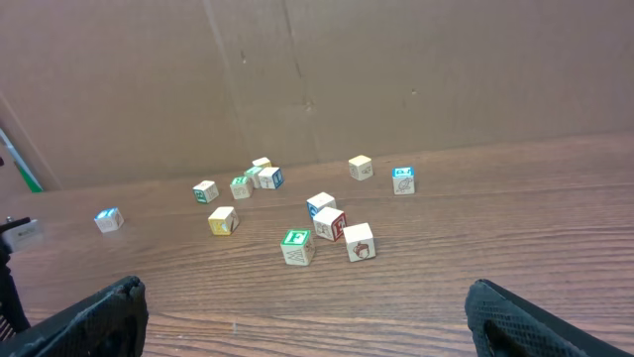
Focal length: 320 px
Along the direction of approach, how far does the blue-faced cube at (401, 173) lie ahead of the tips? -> Estimated 0.368 m.
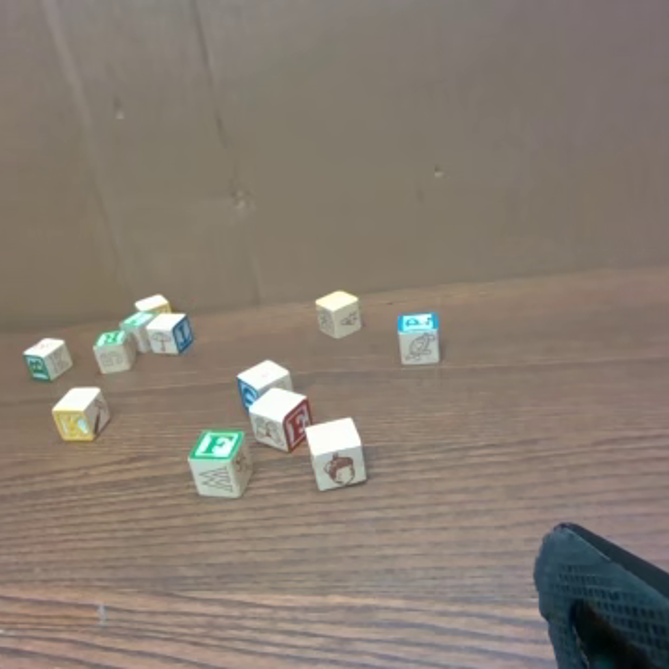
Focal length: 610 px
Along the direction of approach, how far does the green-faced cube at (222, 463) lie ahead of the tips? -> Estimated 0.237 m.
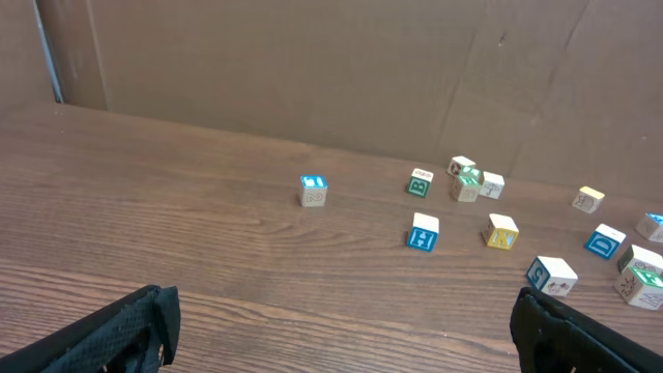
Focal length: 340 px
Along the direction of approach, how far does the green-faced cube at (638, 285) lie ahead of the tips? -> Estimated 0.206 m.
